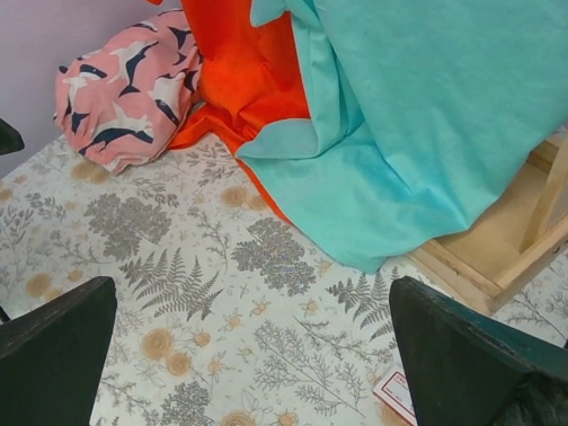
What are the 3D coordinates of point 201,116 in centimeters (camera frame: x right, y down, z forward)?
(-13.6, -15.7, 79.4)

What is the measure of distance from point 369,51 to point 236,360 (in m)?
0.375

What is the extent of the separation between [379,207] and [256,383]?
9.70 inches

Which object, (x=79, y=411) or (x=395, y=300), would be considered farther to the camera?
(x=395, y=300)

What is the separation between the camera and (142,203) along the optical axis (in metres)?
0.725

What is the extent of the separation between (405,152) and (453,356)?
530mm

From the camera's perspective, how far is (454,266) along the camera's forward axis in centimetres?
52.6

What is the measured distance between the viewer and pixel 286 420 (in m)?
0.503

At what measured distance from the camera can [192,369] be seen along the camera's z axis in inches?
21.76

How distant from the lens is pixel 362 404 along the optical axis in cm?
50.4

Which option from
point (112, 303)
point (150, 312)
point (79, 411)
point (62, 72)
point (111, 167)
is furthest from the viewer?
point (62, 72)

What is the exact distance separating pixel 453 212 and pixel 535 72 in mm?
184

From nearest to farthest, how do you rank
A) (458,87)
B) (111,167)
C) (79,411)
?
(79,411) < (458,87) < (111,167)

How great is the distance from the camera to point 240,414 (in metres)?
0.514

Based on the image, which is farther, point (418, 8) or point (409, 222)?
point (409, 222)

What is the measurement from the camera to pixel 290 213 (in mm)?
640

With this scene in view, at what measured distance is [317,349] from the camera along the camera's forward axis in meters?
0.546

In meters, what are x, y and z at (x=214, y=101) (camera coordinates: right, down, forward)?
(-0.111, -0.176, 0.774)

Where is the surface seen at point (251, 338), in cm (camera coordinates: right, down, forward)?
(-3.8, 14.7, 56.5)

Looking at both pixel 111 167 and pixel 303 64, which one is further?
pixel 111 167

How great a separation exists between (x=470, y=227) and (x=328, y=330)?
20.6cm

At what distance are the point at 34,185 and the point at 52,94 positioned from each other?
187 mm

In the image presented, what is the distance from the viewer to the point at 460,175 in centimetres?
57.5
